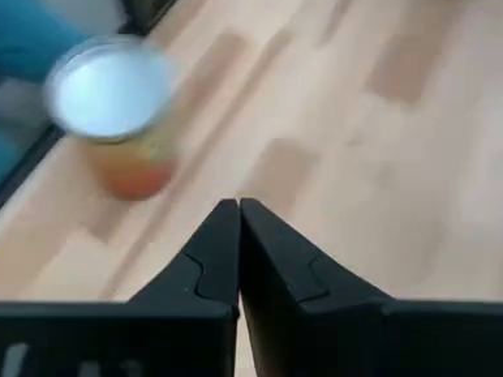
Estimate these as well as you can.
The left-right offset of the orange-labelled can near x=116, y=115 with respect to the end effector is 55mm to the left.
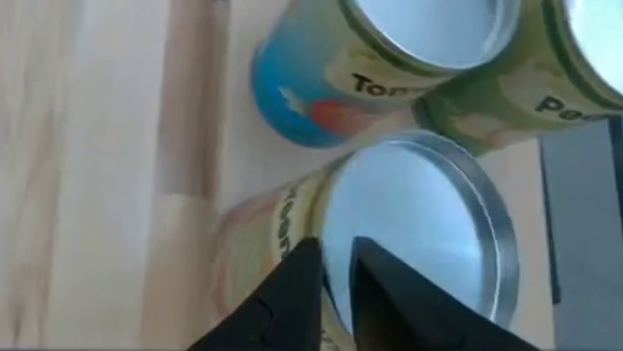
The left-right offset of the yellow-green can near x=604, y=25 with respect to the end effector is 111mm to the right.
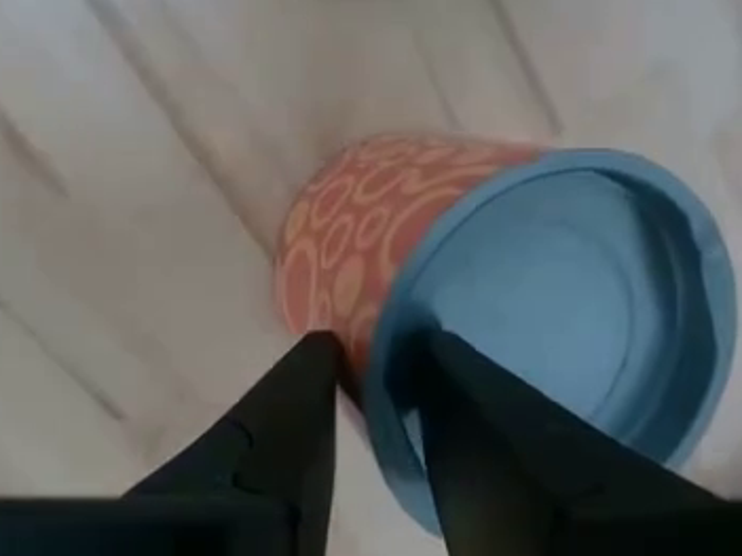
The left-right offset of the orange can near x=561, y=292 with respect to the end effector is 30mm to the right.
